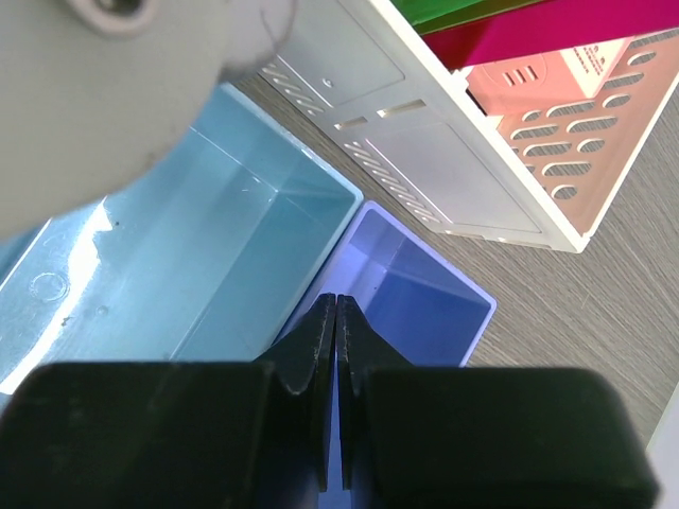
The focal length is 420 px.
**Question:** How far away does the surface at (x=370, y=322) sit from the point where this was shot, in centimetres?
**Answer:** Roughly 21.1 centimetres.

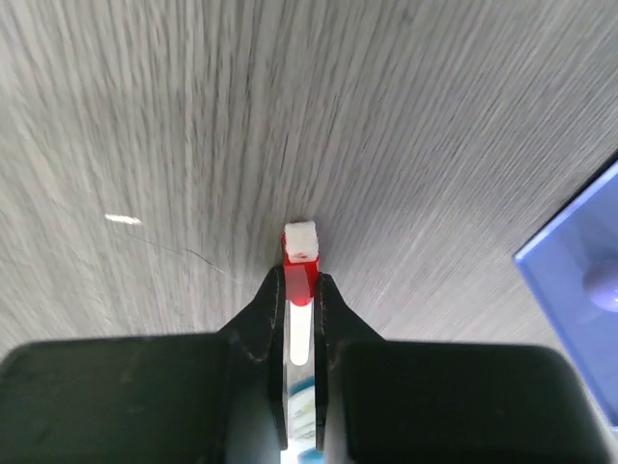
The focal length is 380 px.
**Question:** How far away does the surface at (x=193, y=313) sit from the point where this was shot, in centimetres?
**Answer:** Roughly 16.0 centimetres.

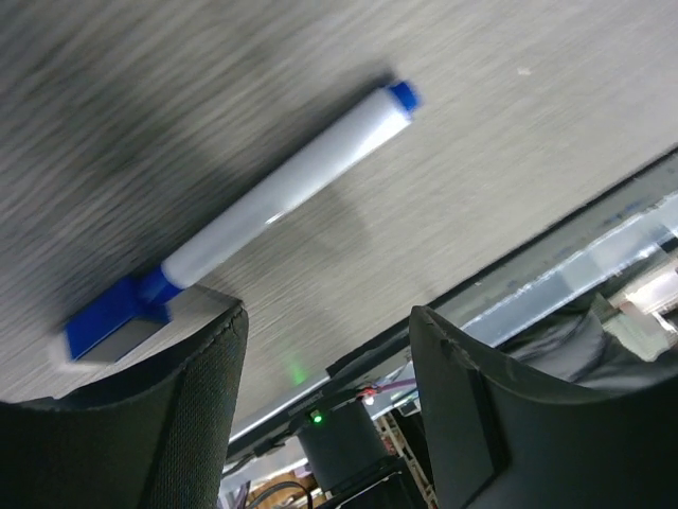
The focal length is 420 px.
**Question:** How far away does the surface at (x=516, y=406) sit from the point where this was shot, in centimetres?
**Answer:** Roughly 6.5 centimetres.

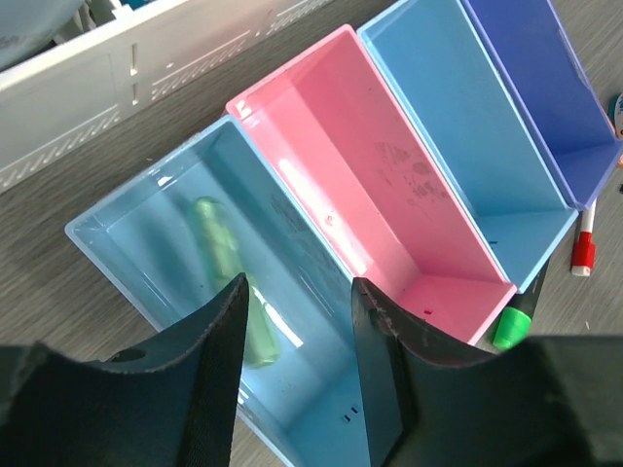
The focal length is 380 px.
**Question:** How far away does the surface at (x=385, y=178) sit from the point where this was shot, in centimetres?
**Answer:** Roughly 23.1 centimetres.

